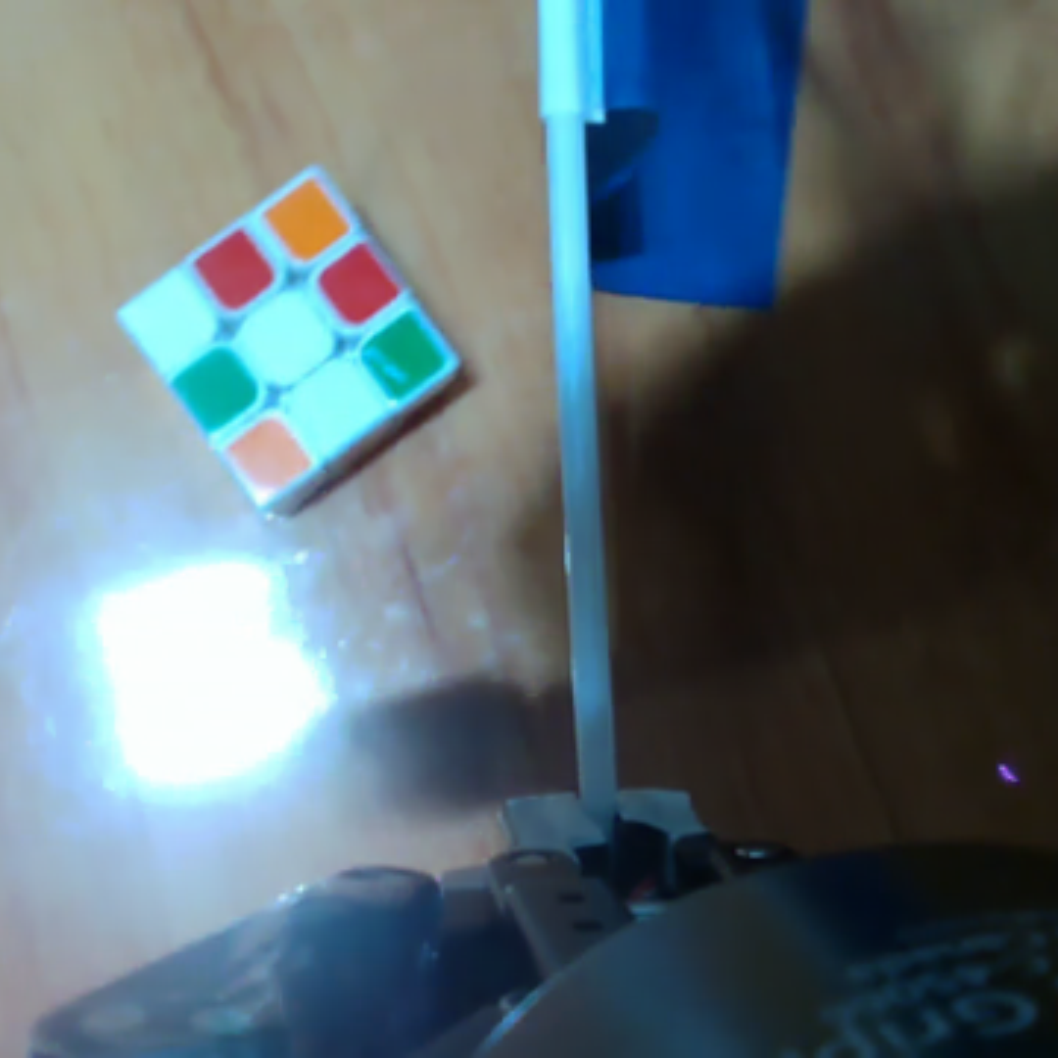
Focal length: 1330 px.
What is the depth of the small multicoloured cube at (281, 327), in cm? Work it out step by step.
Physical span ≈ 5.6 cm
Endpoints: (214, 238), (369, 445)
Span in the image = sqrt((369 - 214)^2 + (445 - 238)^2) = 259 px
Distance from the camera = focal length * physical span / span in the image = 1330 * 5.6 / 259 = 28.8 cm
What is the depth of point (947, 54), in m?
0.349
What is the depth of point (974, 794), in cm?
34.5
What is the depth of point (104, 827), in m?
0.344
